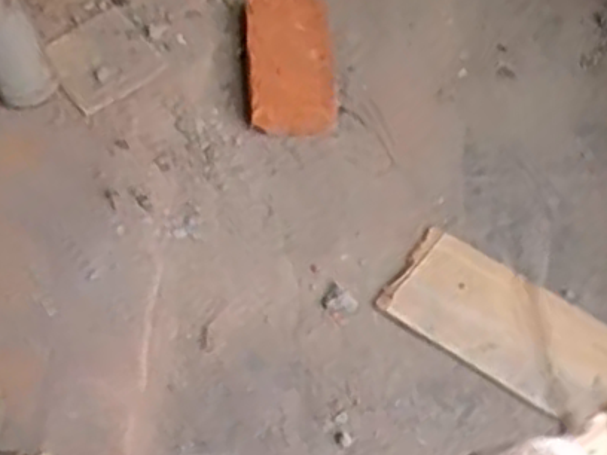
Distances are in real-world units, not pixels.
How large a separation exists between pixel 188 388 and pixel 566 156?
1.712 ft

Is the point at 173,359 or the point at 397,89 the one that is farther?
the point at 397,89

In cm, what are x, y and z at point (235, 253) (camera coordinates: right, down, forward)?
(-7.6, 3.1, 110.4)

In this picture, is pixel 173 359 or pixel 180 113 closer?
pixel 173 359

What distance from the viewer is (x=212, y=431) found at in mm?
1007

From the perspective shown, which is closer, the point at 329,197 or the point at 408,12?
the point at 329,197

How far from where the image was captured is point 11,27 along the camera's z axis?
1109mm

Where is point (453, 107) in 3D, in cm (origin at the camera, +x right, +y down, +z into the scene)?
(18.8, -14.9, 120.2)

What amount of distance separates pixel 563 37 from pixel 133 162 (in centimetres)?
57.7

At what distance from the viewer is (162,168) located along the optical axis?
1155 mm

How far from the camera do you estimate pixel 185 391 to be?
103.5 cm

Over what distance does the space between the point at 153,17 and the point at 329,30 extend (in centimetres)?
22.8

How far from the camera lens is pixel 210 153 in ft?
3.867

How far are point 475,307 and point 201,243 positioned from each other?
0.321 m

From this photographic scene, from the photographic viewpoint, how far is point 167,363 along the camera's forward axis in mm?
1045

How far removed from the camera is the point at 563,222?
3.582ft

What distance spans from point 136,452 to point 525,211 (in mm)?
512

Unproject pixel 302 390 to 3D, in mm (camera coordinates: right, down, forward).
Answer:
(0, 175, 1020)

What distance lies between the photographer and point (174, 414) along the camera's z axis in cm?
101.8

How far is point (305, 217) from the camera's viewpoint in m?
1.135

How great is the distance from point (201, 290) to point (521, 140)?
0.428m
